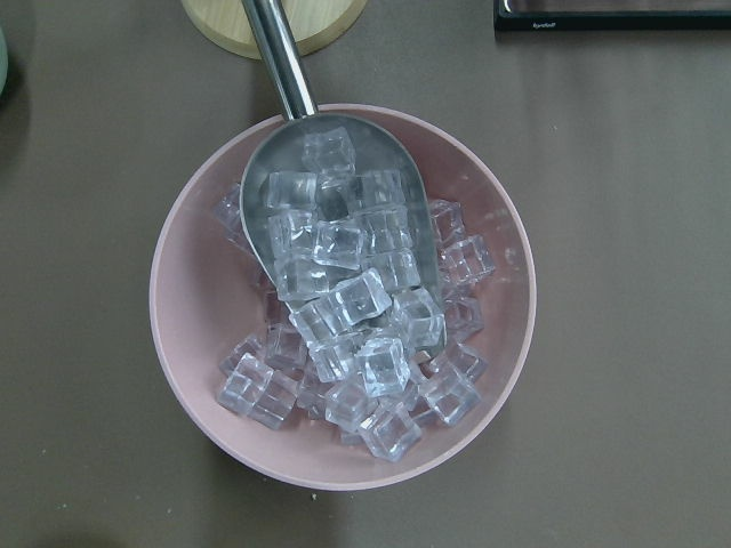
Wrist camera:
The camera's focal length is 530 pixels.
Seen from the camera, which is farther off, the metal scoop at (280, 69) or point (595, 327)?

Point (595, 327)

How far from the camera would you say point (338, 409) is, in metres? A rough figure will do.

0.29 metres

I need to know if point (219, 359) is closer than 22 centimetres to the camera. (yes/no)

No

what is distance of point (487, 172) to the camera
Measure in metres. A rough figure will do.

0.28 metres

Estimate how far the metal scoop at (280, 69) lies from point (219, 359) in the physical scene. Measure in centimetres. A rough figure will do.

17 centimetres

